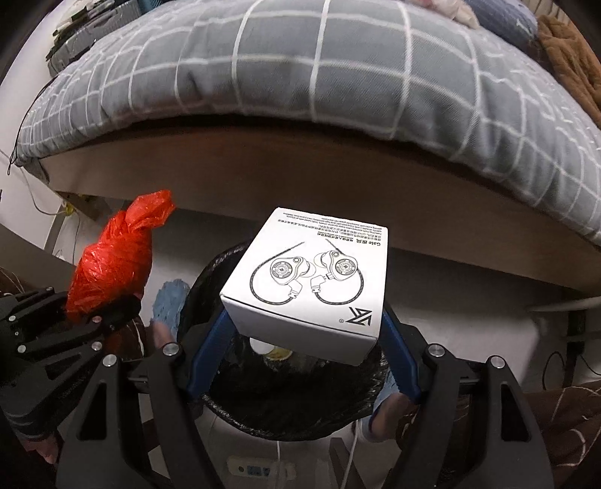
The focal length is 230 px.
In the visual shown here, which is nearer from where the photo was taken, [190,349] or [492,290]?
[190,349]

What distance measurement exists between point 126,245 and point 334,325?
0.153m

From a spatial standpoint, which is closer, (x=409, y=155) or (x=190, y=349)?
(x=190, y=349)

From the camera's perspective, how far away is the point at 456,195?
0.569ft

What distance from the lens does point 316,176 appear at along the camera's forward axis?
8.06 inches

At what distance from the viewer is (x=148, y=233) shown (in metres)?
0.152

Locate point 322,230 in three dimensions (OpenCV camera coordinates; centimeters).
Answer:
(0.9, -0.8, 12.3)

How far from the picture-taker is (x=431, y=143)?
116 mm

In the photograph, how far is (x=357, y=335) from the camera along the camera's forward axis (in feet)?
0.270

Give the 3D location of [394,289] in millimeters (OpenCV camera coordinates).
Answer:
(215, 106, 529)

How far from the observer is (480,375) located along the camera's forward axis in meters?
0.058

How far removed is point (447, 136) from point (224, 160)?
7.54 inches

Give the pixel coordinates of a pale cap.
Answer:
[259, 344]

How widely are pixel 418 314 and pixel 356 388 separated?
12.90 inches

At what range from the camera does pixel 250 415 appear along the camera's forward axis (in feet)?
0.782

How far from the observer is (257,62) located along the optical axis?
0.099 m

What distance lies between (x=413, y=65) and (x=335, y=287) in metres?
0.122

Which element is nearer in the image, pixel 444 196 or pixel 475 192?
pixel 475 192
